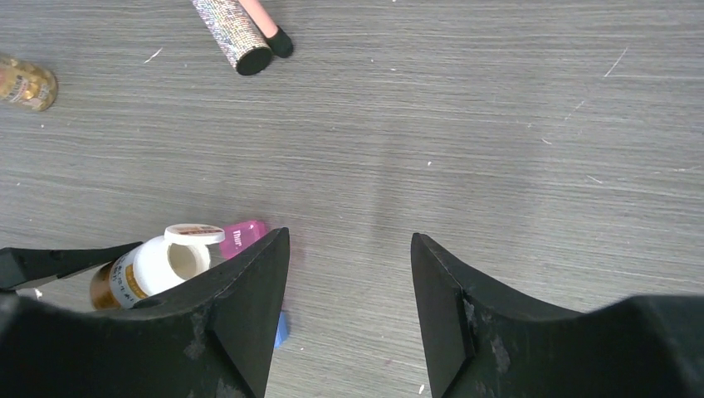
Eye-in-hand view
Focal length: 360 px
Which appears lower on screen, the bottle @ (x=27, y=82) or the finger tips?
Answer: the finger tips
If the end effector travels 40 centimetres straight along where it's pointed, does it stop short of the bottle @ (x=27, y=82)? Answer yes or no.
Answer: no
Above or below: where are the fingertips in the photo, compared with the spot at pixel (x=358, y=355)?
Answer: above
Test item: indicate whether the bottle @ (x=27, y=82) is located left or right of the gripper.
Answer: left
